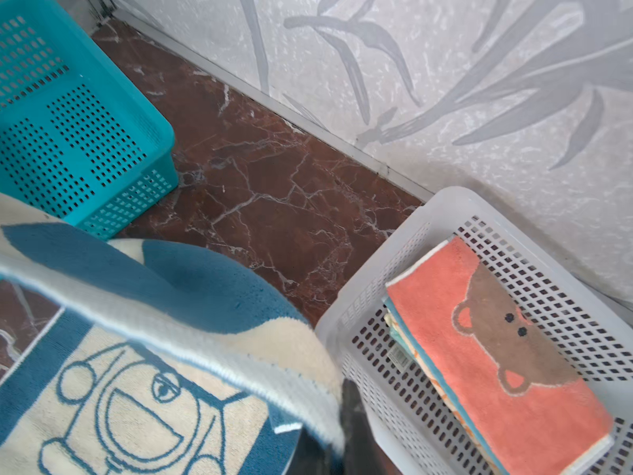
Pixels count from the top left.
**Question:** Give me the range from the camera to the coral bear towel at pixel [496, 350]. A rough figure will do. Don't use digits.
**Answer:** Thirty-one centimetres.

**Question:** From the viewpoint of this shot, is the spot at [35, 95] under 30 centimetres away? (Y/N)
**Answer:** N.

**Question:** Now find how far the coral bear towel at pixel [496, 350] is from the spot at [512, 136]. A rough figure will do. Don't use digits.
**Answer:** Twenty-four centimetres.

